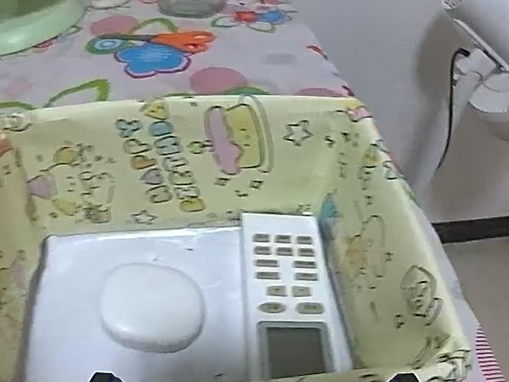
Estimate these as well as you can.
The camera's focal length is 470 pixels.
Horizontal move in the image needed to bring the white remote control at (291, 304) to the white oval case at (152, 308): left.
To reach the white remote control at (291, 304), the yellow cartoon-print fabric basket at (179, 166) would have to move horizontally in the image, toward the right.
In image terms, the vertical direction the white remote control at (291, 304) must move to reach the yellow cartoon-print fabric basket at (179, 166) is up.
